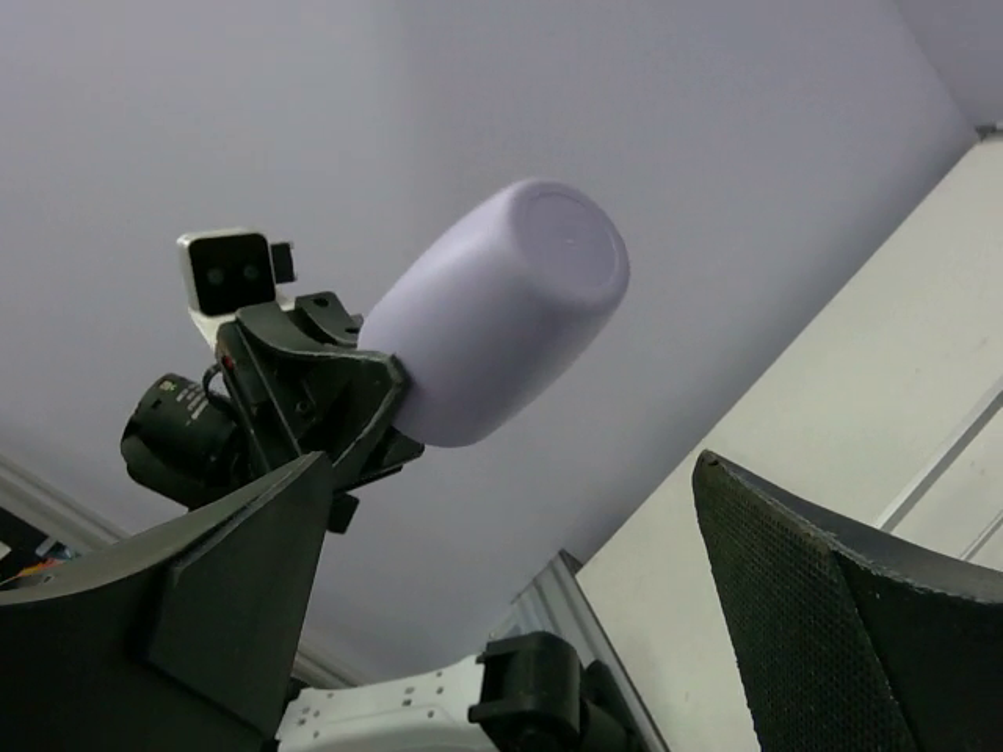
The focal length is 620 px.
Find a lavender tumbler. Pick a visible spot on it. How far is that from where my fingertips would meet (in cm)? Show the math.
Where the fingertips would meet: pixel (508, 460), depth ≈ 14.9 cm
Lavender tumbler: pixel (499, 306), depth ≈ 19.8 cm
Forward = object depth − fingertip depth = 19.8 − 14.9 = 4.9 cm
Right of the fingertips ≈ -0.3 cm
Down from the fingertips ≈ -4.3 cm
Total distance = √(forward² + right² + down²) = √(4.9² + (-0.3)² + (-4.3)²) = 6.5 cm
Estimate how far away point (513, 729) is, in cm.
44.2
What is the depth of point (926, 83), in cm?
73.4
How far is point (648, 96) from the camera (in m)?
0.674
